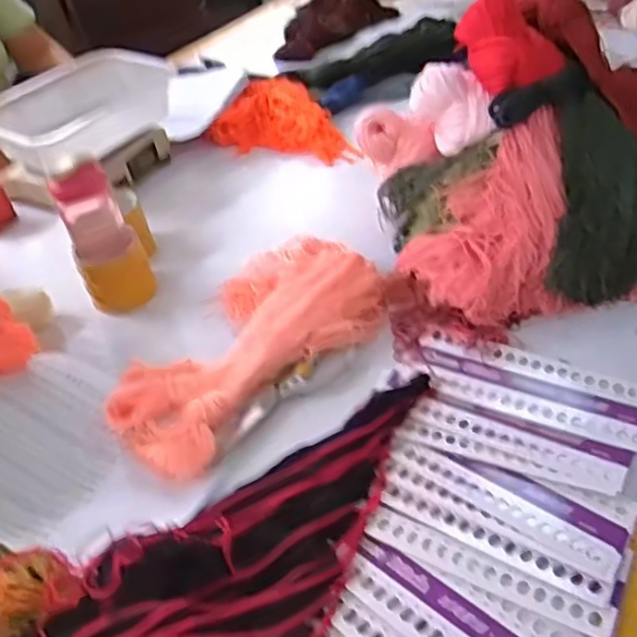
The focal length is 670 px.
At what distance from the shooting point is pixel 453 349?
71.8cm

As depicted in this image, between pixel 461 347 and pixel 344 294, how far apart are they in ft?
0.451

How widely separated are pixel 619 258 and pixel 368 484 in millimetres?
362

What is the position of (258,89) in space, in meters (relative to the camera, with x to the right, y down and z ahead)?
(-0.104, -0.402, 1.177)

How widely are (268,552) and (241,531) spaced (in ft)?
0.093

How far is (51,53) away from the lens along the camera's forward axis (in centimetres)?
146.5

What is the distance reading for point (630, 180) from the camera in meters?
0.732

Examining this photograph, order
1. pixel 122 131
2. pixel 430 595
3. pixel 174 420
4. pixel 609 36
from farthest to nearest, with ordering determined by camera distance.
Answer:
pixel 609 36 > pixel 122 131 > pixel 174 420 > pixel 430 595

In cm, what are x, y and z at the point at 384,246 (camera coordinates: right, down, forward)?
(8.8, -9.7, 89.8)

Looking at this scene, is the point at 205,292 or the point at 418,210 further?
the point at 205,292

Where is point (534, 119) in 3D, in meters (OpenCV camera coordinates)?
(0.236, -0.217, 0.733)

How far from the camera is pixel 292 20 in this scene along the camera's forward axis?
154.0cm

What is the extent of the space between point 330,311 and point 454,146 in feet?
0.811

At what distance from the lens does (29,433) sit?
0.674 m

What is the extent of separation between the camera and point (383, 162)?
2.861 ft

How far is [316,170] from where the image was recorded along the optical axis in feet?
3.516

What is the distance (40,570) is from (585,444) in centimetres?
48.5

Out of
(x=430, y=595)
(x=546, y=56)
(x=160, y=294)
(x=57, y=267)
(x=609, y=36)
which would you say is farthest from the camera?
(x=609, y=36)

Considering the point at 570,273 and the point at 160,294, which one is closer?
the point at 570,273

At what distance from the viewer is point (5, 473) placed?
0.651 metres

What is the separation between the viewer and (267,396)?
70.0cm

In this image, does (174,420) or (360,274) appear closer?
(174,420)

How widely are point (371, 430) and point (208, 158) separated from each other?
66.9cm
